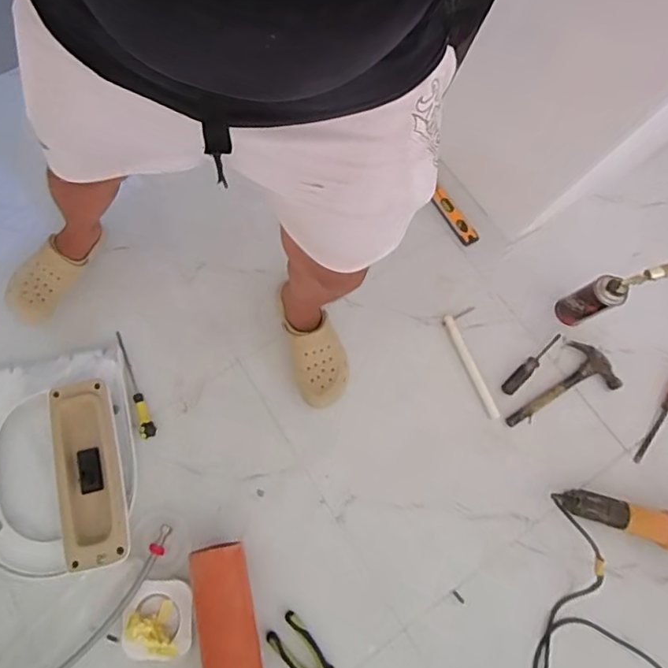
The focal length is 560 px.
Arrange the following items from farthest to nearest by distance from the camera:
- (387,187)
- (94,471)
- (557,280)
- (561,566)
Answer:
(557,280)
(561,566)
(94,471)
(387,187)

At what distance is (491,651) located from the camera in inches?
42.80

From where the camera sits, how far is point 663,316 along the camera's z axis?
1.370 metres

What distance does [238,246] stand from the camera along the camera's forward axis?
48.37 inches

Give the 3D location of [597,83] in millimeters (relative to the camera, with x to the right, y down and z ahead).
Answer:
(466, -452, 1017)

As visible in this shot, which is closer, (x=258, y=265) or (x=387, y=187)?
(x=387, y=187)

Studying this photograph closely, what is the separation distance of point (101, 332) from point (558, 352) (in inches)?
38.27

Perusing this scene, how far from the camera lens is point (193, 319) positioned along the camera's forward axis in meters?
1.187

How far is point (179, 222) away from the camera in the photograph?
122.9 centimetres

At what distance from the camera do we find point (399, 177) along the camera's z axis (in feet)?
1.933

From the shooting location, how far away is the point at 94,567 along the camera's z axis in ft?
3.256

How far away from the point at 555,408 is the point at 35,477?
3.379ft

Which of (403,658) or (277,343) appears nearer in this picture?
(403,658)

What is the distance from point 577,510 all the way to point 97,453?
0.890 meters

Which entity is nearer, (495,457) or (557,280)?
(495,457)

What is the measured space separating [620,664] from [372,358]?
0.642 meters

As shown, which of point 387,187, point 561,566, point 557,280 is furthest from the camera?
point 557,280

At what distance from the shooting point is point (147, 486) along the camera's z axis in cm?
106.1

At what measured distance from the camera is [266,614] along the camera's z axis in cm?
105.2

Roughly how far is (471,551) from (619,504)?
283 mm

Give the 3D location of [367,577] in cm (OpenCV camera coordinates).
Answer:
(5.2, 43.3, 110.3)

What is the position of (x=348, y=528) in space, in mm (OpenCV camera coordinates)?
(19, 359, 1128)

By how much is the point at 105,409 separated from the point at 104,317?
20.4 centimetres
